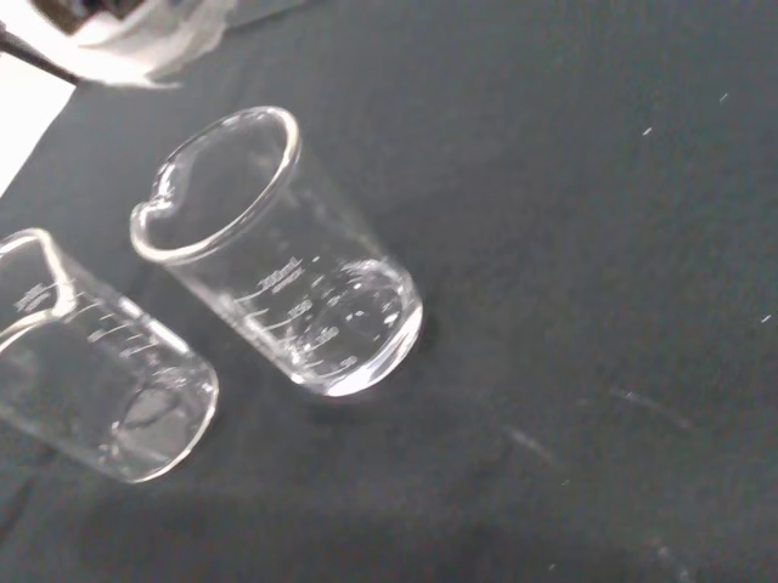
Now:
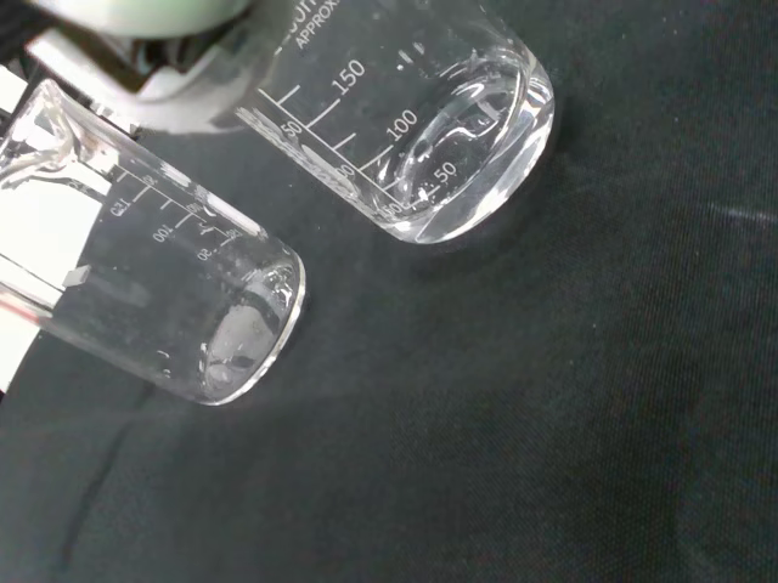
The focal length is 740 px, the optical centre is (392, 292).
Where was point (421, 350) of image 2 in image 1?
[311, 478]
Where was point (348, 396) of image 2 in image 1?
[251, 501]
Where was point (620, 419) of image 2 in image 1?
[437, 558]
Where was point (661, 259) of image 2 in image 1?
[473, 457]
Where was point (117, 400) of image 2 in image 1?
[18, 451]
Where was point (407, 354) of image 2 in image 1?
[301, 478]
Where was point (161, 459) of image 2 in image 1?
[73, 519]
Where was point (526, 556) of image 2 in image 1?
out of view
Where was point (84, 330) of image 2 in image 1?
[44, 426]
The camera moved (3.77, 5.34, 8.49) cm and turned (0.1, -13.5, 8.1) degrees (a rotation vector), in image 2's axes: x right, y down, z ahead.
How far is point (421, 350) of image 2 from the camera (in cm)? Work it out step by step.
Match in image 1: (311, 478)
Lens distortion: small
Corrected for the turn = (311, 478) rotated by (-0.1, 13.5, -8.1) degrees = (513, 478)
Shift in y = 478 − 350 = 128 px
Pixels from centre = 478 − 292 = 186 px
Depth = (focal length × move down − pixels from centre × move ahead) ÷ shift = (740 × 5.34 − 186 × 8.49) ÷ 128 = (3951.6 − 1579.14) ÷ 128 = 2372.46 ÷ 128 = 18.5 cm
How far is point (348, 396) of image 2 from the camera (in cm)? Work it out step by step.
Match in image 1: (251, 501)
Lens distortion: small
Corrected for the turn = (251, 501) rotated by (-0.1, 13.5, -8.1) degrees = (457, 505)
Shift in x = 457 − 348 = 109 px
Pixels from centre = 457 − 392 = 65 px
Depth = (focal length × move right − pixels from centre × move ahead) ÷ shift = (740 × 3.77 − 65 × 8.49) ÷ 109 = (2789.8 − 551.85) ÷ 109 = 2237.95 ÷ 109 = 20.5 cm
